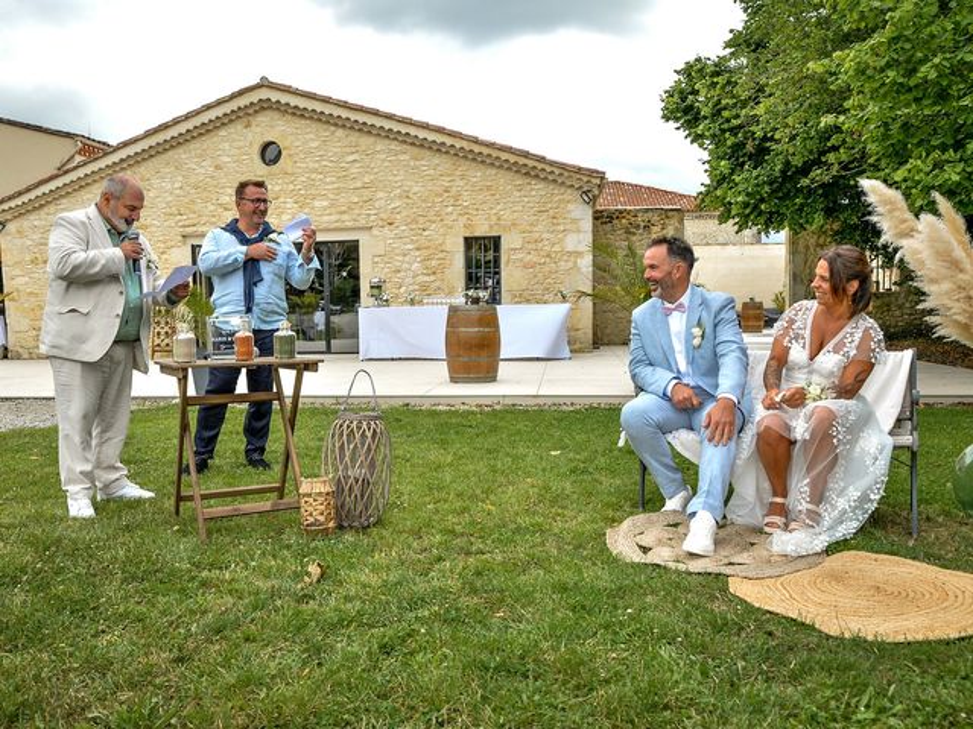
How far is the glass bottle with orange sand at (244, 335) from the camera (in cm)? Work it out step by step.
Edges: (242, 316), (245, 361)
Real size ≈ 23.0 cm
Size in the image = √((245 - 242)² + (361 - 316)²) = 45 px
Focal length ≈ 820 px
Depth = focal length × real size / size in the image = 820 × 23.0 / 45 = 419.1 cm
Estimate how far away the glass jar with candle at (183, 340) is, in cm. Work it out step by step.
Edges: (184, 322), (184, 362)
Real size ≈ 20.0 cm
Size in the image = 362 - 322 = 40 px
Depth = focal length × real size / size in the image = 820 × 20.0 / 40 = 410.0 cm
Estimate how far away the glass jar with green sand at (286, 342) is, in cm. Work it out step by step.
Edges: (286, 320), (287, 358)
Real size ≈ 20.0 cm
Size in the image = √((287 - 286)² + (358 - 320)²) = 38 px
Depth = focal length × real size / size in the image = 820 × 20.0 / 38 = 431.6 cm
